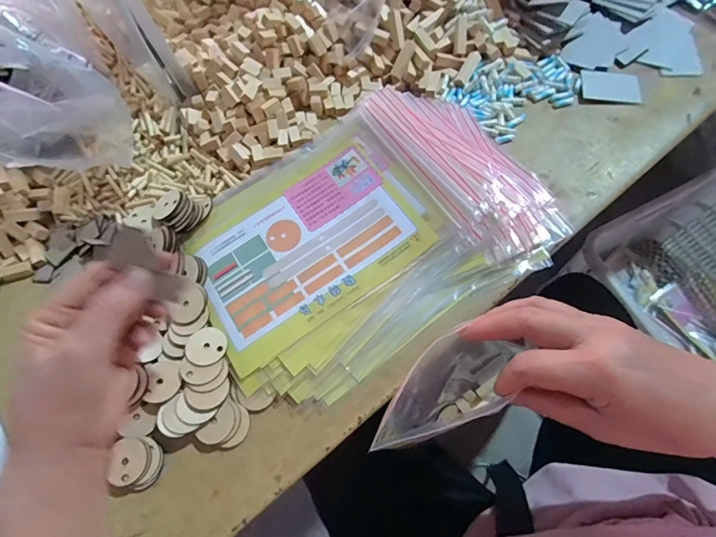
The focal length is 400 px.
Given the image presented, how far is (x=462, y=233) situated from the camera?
34.7 centimetres

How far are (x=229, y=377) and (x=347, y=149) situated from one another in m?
0.239

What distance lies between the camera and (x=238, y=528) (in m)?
0.302

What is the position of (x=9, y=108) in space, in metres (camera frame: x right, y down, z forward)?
(-0.349, -0.160, 0.400)

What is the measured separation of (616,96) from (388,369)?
377 millimetres

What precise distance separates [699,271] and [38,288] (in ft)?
4.556

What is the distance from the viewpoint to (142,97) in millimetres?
444

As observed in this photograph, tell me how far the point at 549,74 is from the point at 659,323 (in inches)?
35.44

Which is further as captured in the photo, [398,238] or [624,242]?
[624,242]

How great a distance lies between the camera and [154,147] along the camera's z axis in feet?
1.432

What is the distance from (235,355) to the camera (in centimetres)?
34.1

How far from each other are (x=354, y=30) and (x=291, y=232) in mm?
250

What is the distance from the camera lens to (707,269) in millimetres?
1048

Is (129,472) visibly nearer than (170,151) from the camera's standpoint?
Yes

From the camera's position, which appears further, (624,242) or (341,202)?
(624,242)

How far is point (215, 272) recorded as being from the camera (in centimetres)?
37.0

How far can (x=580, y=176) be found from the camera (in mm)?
402

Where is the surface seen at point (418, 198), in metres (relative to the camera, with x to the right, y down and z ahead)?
(0.055, -0.063, 0.362)

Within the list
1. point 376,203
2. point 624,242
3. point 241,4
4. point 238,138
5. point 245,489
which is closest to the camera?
point 245,489

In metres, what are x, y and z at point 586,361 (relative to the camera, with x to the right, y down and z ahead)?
(0.125, 0.051, 0.219)

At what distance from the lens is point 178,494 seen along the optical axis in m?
0.316

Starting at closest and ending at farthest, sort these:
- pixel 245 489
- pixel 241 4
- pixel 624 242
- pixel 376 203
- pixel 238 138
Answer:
pixel 245 489
pixel 376 203
pixel 238 138
pixel 241 4
pixel 624 242

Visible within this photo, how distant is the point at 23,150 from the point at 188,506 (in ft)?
1.175
